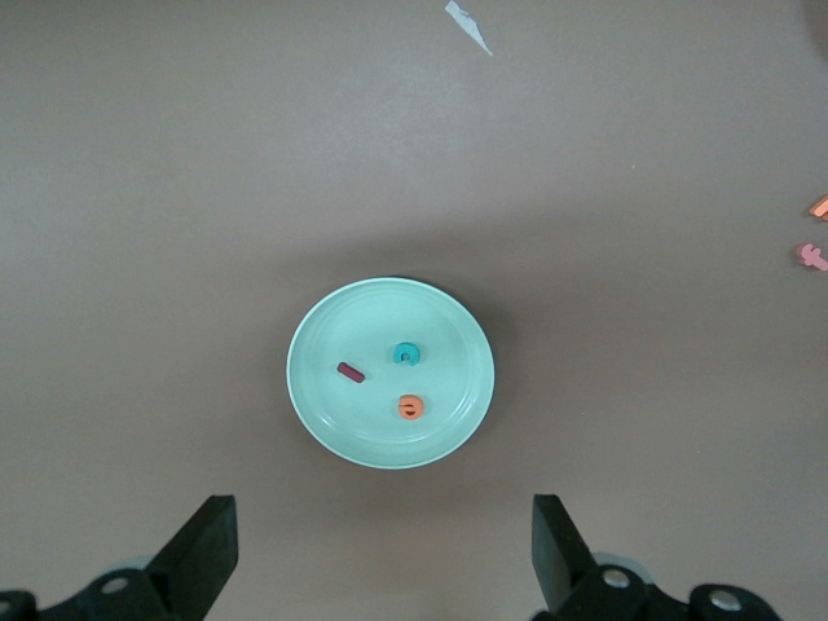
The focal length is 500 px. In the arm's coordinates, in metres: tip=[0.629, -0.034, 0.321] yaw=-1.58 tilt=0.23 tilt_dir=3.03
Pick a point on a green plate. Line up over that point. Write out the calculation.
Green plate: pixel (446, 408)
Where the gripper would land: (414, 281)
Error right in the image: about 0.031 m
Error up in the image: about -0.134 m
Image right, in the arm's axes = (cos(yaw), sin(yaw)) = (cos(-1.58), sin(-1.58)) = (-0.009, -1.000)
Image up, in the arm's axes = (-sin(yaw), cos(yaw)) = (1.000, -0.009)
Move = error right * image right + error up * image up = 0.031 * (-0.009, -1.000) + (-0.134) * (1.000, -0.009) = (-0.134, -0.030) m
New position = tip + move = (0.629, -0.034) + (-0.134, -0.030) = (0.495, -0.064) m
Distance to move = sqrt((-0.134)^2 + (-0.030)^2) = 0.137 m
Lined up before the move (within 0.02 m)? 0.137 >= 0.02, so no
